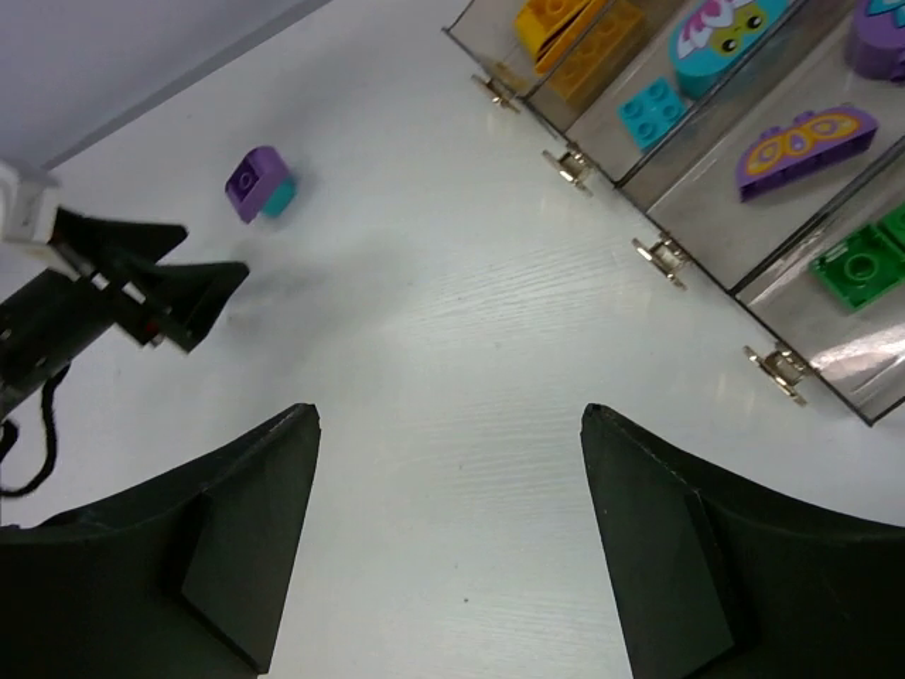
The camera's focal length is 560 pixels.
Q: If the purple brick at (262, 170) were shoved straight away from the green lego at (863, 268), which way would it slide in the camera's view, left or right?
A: Left.
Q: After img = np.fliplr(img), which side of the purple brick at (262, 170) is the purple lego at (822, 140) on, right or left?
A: Left.
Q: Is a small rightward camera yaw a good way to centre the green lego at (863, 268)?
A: Yes.
